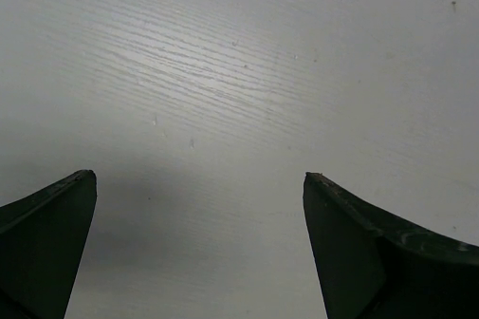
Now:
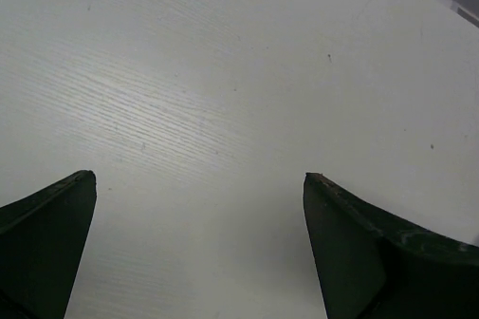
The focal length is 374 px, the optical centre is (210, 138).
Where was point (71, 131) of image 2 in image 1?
[98, 126]
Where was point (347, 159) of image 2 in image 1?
[468, 149]
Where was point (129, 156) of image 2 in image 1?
[173, 155]
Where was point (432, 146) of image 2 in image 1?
out of view
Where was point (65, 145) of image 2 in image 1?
[92, 145]
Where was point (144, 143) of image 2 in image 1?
[193, 139]
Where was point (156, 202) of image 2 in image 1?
[209, 214]
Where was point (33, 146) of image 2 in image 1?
[52, 148]
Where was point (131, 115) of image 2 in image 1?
[174, 102]
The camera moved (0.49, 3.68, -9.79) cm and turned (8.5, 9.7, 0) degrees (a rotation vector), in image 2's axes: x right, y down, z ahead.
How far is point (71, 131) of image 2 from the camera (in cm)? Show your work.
Same point in image 1: (98, 126)
Lens distortion: small
With the camera's turn undone = (98, 126) rotated by (-8.5, -9.7, 0) degrees = (23, 183)
Disparity in y = 183 − 131 = 52 px
Pixels from centre = 183 − 138 = 45 px
Depth = (focal length × move down − pixels from centre × move ahead) ÷ disparity = (374 × 3.68 − 45 × (-9.79)) ÷ 52 = (1376.32 − (-440.55)) ÷ 52 = 1816.87 ÷ 52 = 34.9 cm
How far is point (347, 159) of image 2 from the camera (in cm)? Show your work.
Same point in image 1: (468, 149)
Lens distortion: small
With the camera's turn undone = (468, 149) rotated by (-8.5, -9.7, 0) degrees = (386, 202)
Disparity in y = 202 − 159 = 43 px
Pixels from centre = 202 − 138 = 64 px
Depth = (focal length × move down − pixels from centre × move ahead) ÷ disparity = (374 × 3.68 − 64 × (-9.79)) ÷ 43 = (1376.32 − (-626.56)) ÷ 43 = 2002.88 ÷ 43 = 46.6 cm
